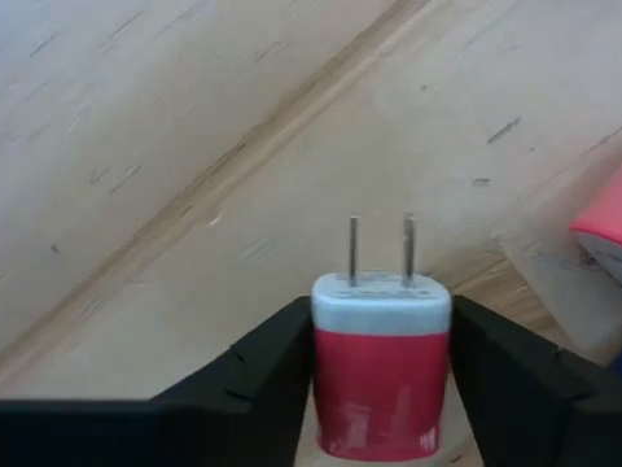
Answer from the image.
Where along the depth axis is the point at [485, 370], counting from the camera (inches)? About 3 inches.
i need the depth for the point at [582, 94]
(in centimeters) Roughly 9 centimeters.
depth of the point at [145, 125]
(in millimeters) That's 109 millimeters.
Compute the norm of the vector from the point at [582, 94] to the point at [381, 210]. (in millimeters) I'd say 55 millimeters.
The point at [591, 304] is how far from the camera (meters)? 0.10 meters, roughly.
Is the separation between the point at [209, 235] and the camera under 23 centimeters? Yes
